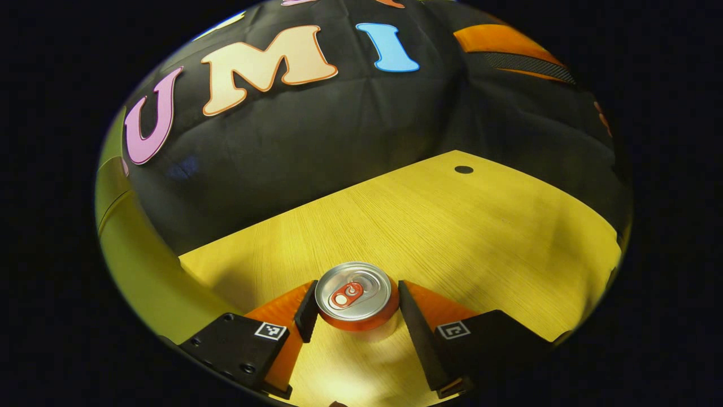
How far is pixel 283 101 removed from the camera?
335 mm

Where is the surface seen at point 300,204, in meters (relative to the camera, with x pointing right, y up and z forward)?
(-0.171, 0.004, 0.482)

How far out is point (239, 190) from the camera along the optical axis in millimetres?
388

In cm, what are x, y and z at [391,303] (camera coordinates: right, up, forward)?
(2.2, -7.9, 11.0)

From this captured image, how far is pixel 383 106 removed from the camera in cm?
42.1

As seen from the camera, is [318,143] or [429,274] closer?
[429,274]

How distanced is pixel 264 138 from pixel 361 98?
275 mm

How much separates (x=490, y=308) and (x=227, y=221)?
0.606 metres

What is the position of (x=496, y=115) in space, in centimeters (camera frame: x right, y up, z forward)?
(48.8, 36.9, 42.1)

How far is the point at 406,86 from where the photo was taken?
16.19 inches

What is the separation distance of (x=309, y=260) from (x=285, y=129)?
1.127ft

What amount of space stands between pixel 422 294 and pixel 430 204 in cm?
25.8

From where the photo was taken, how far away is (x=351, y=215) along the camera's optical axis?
1.182ft

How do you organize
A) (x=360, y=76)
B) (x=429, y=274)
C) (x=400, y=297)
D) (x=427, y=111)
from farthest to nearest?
(x=427, y=111) → (x=360, y=76) → (x=429, y=274) → (x=400, y=297)

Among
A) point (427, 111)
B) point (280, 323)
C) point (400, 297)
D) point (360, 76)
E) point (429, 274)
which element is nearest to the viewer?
point (280, 323)

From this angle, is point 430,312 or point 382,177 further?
point 382,177

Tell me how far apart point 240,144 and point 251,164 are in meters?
0.066

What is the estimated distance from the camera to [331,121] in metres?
0.402

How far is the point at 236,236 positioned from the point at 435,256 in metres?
0.453

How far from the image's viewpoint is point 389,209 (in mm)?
350

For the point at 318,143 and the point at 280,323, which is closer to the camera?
the point at 280,323

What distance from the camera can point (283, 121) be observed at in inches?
14.19

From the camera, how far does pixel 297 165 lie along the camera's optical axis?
43.1cm
